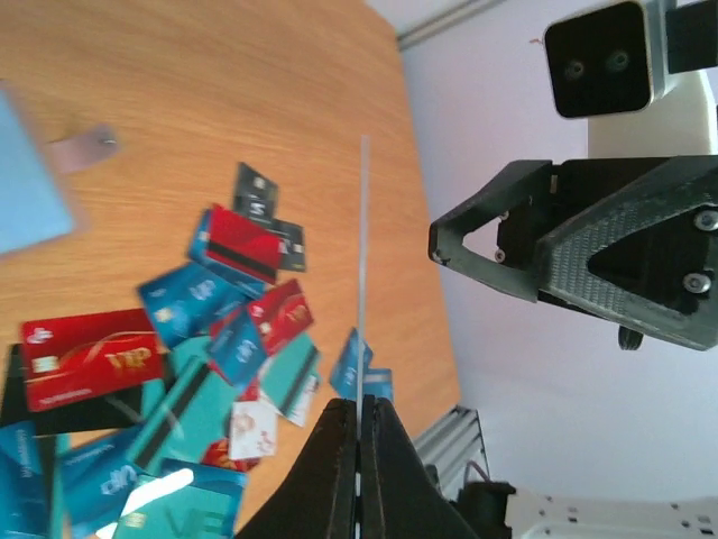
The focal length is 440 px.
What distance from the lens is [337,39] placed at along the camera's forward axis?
0.634 m

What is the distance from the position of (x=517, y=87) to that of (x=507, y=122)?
0.061m

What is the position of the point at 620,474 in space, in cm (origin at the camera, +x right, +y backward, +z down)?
(42.2, -69.0, 33.0)

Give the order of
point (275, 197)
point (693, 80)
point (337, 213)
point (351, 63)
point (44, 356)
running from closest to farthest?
point (693, 80) → point (44, 356) → point (275, 197) → point (337, 213) → point (351, 63)

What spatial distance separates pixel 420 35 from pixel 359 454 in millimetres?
897

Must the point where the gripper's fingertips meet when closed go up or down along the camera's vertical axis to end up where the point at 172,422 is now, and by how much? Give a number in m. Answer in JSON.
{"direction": "down", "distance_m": 0.082}

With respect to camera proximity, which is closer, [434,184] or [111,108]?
[111,108]

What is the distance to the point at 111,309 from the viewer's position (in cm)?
30.8

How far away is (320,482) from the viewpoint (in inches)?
2.37

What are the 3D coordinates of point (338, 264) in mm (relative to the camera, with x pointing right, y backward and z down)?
(-21, -541, -2)

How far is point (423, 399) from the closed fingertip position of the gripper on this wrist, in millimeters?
602

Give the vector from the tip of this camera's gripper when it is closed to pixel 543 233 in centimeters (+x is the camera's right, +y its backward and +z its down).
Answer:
(8.6, -10.7, -4.9)

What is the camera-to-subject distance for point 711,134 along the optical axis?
0.164 m

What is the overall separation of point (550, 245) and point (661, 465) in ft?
2.418

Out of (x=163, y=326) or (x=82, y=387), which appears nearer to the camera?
(x=82, y=387)

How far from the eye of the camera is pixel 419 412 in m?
0.644

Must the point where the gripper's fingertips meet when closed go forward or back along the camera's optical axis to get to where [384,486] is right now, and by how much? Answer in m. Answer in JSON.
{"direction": "back", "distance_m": 0.036}

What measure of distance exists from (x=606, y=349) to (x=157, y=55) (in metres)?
0.719

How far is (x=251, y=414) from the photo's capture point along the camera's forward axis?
387 mm

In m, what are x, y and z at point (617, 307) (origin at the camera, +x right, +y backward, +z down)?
(0.082, -0.136, 0.013)

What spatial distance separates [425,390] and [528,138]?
1.471ft

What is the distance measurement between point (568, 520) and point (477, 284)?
0.423 m

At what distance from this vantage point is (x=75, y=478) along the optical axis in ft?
0.887

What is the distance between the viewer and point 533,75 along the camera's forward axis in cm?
72.8

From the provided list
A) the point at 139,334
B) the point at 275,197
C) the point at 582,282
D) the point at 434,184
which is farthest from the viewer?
the point at 434,184

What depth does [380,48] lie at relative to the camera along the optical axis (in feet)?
2.474

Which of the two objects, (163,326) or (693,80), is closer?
(693,80)
